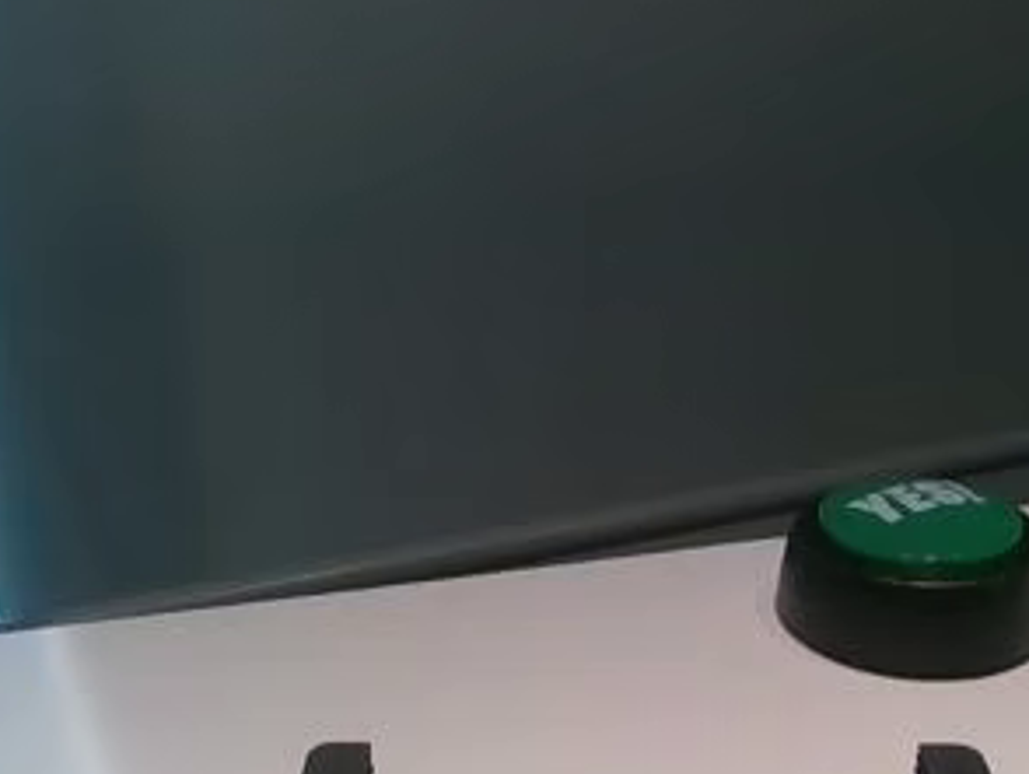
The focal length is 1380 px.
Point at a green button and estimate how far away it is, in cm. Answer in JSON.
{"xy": [922, 527], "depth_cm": 42.2}
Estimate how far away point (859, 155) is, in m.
1.023
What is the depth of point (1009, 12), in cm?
102.1
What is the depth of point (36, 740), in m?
0.392
